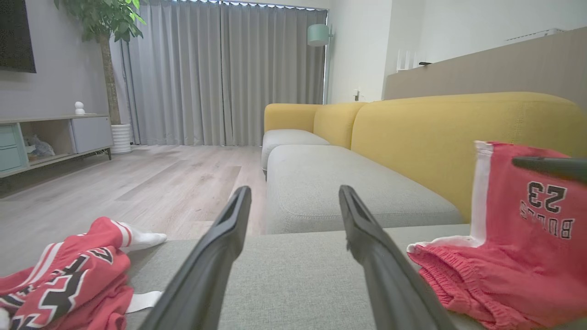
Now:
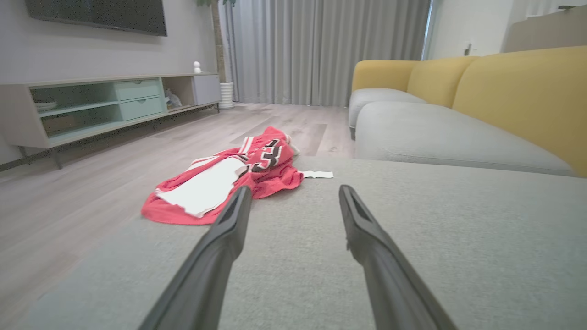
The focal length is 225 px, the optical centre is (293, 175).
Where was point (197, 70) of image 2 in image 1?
[79, 112]
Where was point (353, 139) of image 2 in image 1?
[265, 183]
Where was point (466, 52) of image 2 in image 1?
[356, 98]
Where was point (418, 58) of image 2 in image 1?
[320, 102]
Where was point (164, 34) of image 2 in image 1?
[32, 70]
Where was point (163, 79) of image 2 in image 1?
[24, 124]
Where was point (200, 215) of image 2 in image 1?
out of view
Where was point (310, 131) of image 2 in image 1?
[222, 176]
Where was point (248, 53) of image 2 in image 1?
[150, 92]
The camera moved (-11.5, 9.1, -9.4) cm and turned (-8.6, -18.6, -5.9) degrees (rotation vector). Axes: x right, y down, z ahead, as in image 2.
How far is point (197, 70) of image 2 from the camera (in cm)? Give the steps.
Match in image 1: (79, 112)
Lens distortion: too large to triangulate
Estimated depth ≈ 276.3 cm
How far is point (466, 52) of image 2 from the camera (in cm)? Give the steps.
Match in image 1: (356, 98)
Lens distortion: too large to triangulate
Estimated depth ≈ 196.1 cm
